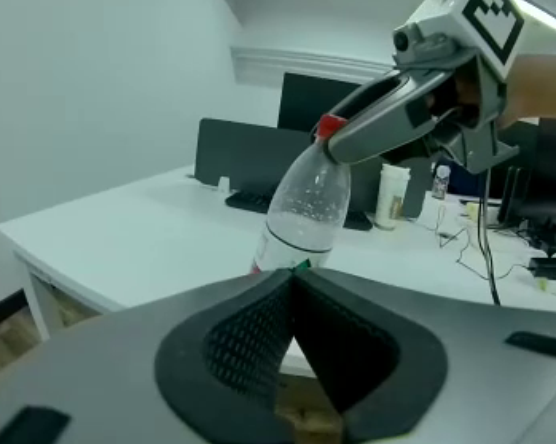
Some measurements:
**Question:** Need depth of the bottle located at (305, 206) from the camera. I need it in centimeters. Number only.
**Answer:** 17.4

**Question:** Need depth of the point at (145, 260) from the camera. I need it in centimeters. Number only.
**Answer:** 42.6

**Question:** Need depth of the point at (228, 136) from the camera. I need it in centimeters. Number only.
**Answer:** 79.0

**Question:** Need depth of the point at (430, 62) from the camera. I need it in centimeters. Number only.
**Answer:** 13.3

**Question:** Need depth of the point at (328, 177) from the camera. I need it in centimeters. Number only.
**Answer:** 17.0

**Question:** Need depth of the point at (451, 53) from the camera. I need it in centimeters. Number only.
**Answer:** 11.9

